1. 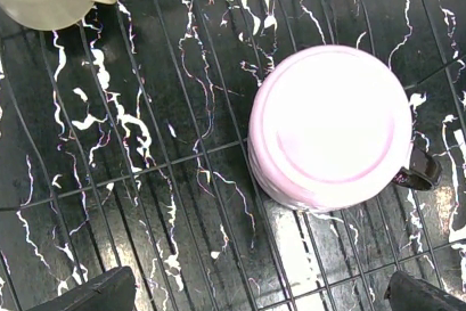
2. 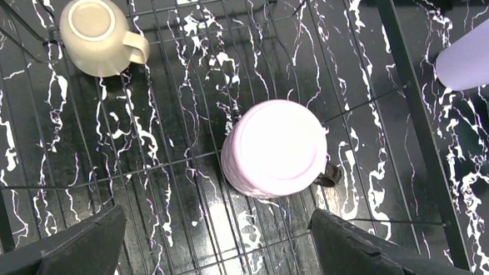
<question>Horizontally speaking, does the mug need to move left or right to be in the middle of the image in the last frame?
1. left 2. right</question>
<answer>2. right</answer>
